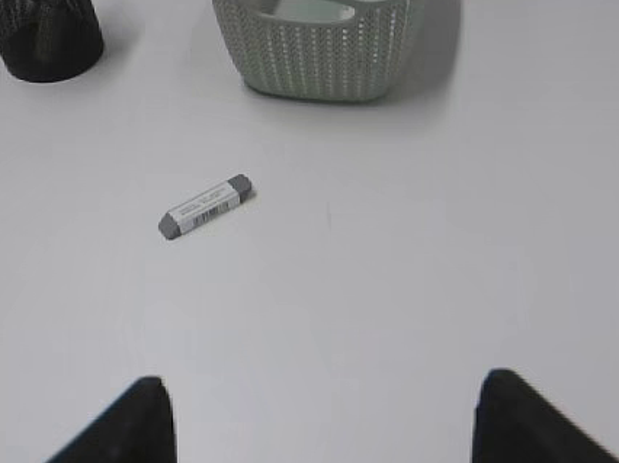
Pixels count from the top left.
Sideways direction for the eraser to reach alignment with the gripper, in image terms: right.
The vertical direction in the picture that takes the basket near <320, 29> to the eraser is down.
